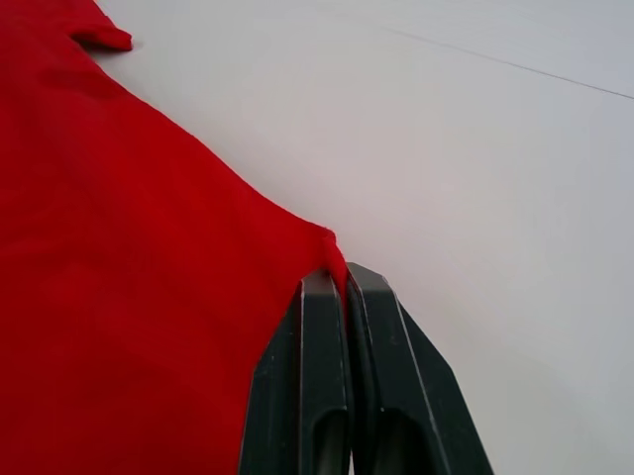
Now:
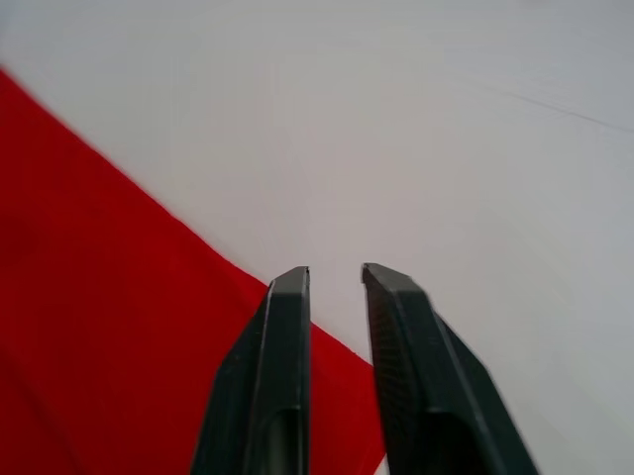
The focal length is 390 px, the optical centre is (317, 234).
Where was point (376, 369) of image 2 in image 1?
on the gripper
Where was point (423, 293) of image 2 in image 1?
on the gripper
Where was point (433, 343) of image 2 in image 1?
on the gripper
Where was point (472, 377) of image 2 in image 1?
on the gripper
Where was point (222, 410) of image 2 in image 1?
on the gripper
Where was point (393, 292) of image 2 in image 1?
on the gripper
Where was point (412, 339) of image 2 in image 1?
on the gripper
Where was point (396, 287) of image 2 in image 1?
on the gripper
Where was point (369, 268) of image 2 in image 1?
on the gripper
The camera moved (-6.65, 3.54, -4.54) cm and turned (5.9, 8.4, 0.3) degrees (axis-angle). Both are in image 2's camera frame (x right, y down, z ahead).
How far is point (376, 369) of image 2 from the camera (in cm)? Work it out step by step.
Same point in image 1: it moves with the camera, so can't triangulate
Depth by eye ~ 8.1 cm
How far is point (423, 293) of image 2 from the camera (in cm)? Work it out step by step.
Same point in image 1: it moves with the camera, so can't triangulate
Depth by eye ~ 7.4 cm
